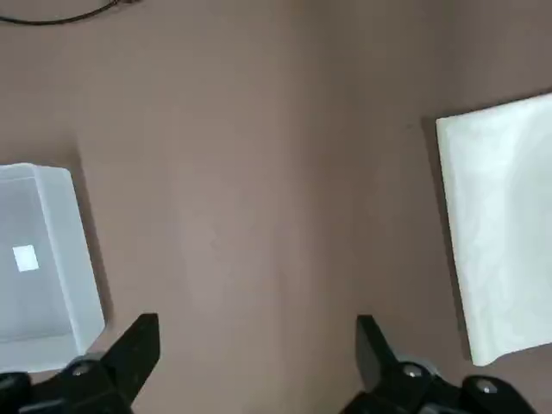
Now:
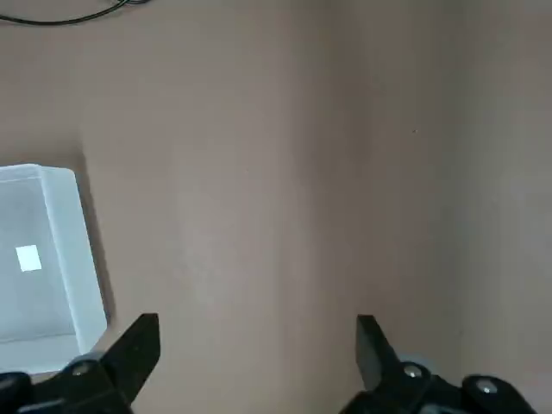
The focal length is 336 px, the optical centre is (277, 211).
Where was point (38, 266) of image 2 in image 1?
[35, 265]
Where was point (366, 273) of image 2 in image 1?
[363, 269]
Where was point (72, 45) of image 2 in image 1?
[65, 44]
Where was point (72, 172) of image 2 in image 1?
[67, 171]
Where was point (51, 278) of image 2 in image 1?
[48, 277]
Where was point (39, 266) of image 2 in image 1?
[36, 266]
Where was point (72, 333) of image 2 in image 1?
[70, 333]
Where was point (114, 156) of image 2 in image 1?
[109, 155]
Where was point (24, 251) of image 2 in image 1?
[21, 251]
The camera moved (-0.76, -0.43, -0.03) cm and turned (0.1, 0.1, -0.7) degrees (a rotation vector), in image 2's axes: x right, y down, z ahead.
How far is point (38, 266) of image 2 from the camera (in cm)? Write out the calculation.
In image 1: (35, 265)
Lens distortion: small
With the camera's turn undone = (35, 265) rotated by (-0.1, -0.1, 0.7) degrees = (33, 263)
Disparity in x = 33 − 38 = -5 px, too small to triangulate
Estimated depth ≈ 59.3 cm
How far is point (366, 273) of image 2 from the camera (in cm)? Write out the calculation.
In image 1: (363, 269)
Lens distortion: small
With the camera's turn undone = (363, 269) rotated by (-0.1, -0.1, 0.7) degrees = (362, 271)
Disparity in x = 362 − 366 = -4 px, too small to triangulate
Estimated depth ≈ 61.7 cm
